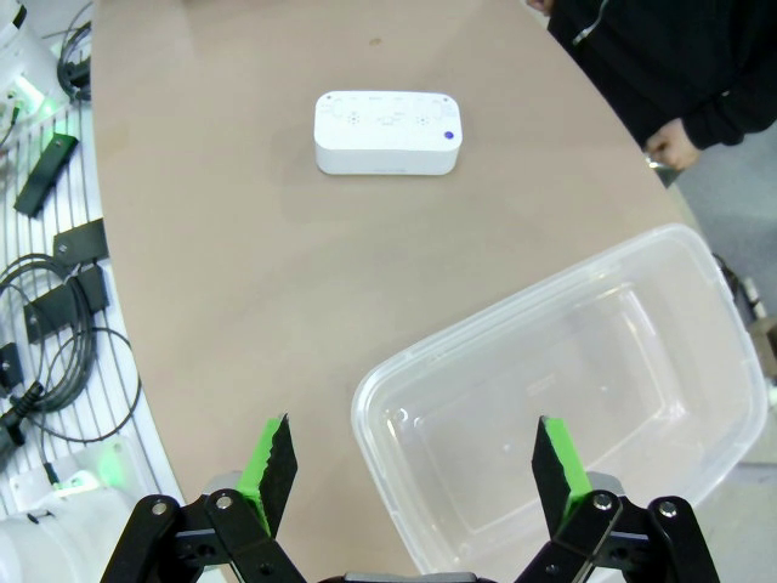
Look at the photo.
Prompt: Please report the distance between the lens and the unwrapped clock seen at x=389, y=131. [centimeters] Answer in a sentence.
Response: From the lens, the unwrapped clock seen at x=389, y=131 is about 38.1 centimeters away.

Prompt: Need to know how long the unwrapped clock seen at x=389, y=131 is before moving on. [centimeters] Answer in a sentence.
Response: Lengthwise, the unwrapped clock seen at x=389, y=131 comes in at around 13.7 centimeters.

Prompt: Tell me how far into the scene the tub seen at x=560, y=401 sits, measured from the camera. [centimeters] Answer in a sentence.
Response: The tub seen at x=560, y=401 sits 37.5 centimeters from the camera.

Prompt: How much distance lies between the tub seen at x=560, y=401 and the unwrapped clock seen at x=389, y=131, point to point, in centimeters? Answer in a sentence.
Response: The segment joining the tub seen at x=560, y=401 and the unwrapped clock seen at x=389, y=131 has a length of 29.0 centimeters.

